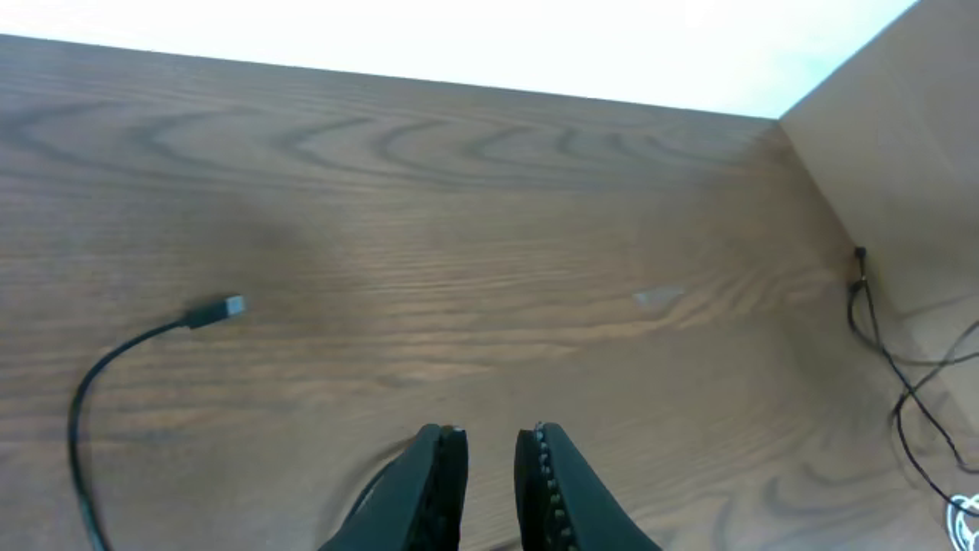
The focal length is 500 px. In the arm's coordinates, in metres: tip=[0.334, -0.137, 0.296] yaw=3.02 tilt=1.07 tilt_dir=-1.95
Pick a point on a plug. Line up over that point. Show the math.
Plug: at (228, 308)
Where the gripper would land: (300, 541)
Error right in the image ≈ -0.084 m
Error up in the image ≈ 0.153 m
Image right, in the arm's axes = (cos(yaw), sin(yaw)) = (cos(3.02), sin(3.02)) = (-0.993, 0.121)
Image up, in the arm's axes = (-sin(yaw), cos(yaw)) = (-0.121, -0.993)
Move = error right * image right + error up * image up = -0.084 * (-0.993, 0.121) + 0.153 * (-0.121, -0.993) = (0.065, -0.162) m
New position = tip + move = (0.334, -0.137) + (0.065, -0.162) = (0.399, -0.299) m
Length of the move = sqrt(0.065^2 + (-0.162)^2) = 0.175 m
Lined up before the move (within 0.02 m)? 0.175 >= 0.02, so no
